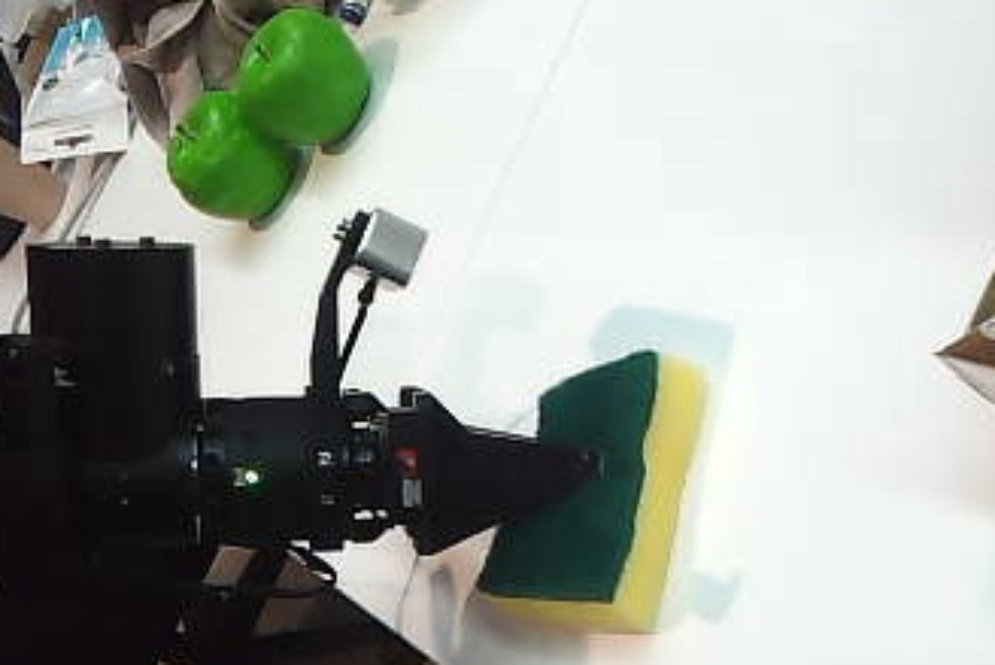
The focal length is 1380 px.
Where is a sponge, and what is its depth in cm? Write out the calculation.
Location: (602, 490)
Edges: (561, 622), (643, 349)
Size in pixels = sqrt((643 - 561)^2 + (622 - 349)^2) = 285 px
True size: about 11.0 cm
Distance from the camera = focal length * true size / size in pixels = 1380 * 11.0 / 285 = 53.3 cm
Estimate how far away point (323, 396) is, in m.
0.518
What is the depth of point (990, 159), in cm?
46.6
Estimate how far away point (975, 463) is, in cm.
43.0
